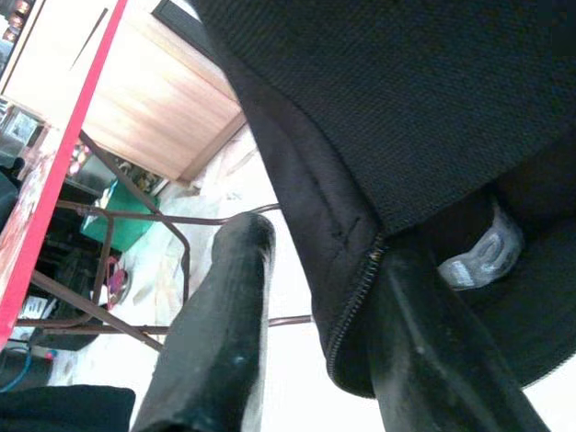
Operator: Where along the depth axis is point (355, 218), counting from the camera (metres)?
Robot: about 0.07 metres
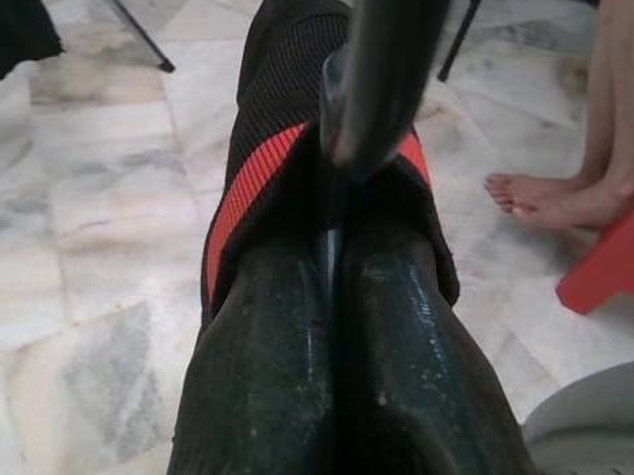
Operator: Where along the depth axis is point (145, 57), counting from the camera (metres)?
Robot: about 1.26 metres
